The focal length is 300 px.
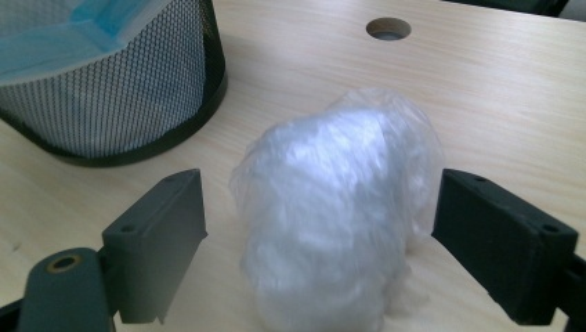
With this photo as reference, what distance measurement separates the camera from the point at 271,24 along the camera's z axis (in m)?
0.375

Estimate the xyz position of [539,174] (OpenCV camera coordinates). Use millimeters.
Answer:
(182, 7, 219)

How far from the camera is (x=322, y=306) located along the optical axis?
105 millimetres

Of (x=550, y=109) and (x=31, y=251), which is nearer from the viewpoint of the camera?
(x=31, y=251)

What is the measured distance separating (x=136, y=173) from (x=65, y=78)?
88mm

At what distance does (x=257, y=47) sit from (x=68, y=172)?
22.7cm

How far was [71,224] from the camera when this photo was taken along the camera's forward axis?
225 millimetres

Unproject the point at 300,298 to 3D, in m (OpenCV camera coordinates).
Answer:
(0.003, 0.046, 0.105)

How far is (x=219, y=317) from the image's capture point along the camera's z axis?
17.8 cm

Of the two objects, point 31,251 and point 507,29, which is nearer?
point 31,251

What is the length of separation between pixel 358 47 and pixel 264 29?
119mm

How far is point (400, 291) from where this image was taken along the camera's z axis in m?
0.179

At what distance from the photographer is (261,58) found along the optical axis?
0.332m

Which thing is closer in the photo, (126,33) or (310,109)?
(126,33)

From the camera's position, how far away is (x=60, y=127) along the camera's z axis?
221 millimetres

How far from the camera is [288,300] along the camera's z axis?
0.347 feet

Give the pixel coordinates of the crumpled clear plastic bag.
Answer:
(339, 208)
